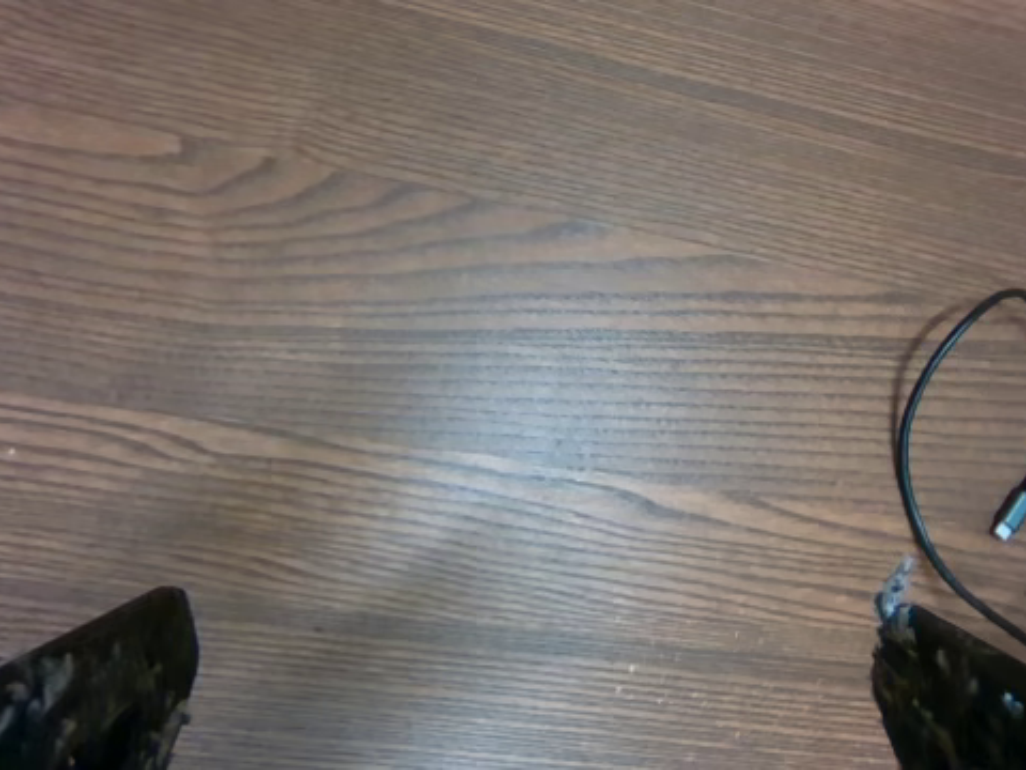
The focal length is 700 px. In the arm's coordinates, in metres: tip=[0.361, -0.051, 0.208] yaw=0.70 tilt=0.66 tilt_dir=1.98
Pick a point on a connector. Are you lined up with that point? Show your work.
Connector: pixel (1018, 505)
Going straight down, the gripper lands at: (435, 546)
Error right in the picture ≈ 0.300 m
Error up in the picture ≈ 0.019 m
Picture right, in the arm's axes = (cos(yaw), sin(yaw)) = (cos(0.70), sin(0.70)) = (0.765, 0.644)
Picture up, in the arm's axes = (-sin(yaw), cos(yaw)) = (-0.644, 0.765)
Move = error right × picture right + error up × picture up = 0.300 × (0.765, 0.644) + 0.019 × (-0.644, 0.765) = (0.217, 0.208) m
Target = tip + move = (0.361, -0.051) + (0.217, 0.208) = (0.578, 0.157) m
Length of the move = √(0.217² + 0.208²) = 0.301 m
Lined up (within 0.02 m)? 0.301 ≥ 0.02, so no
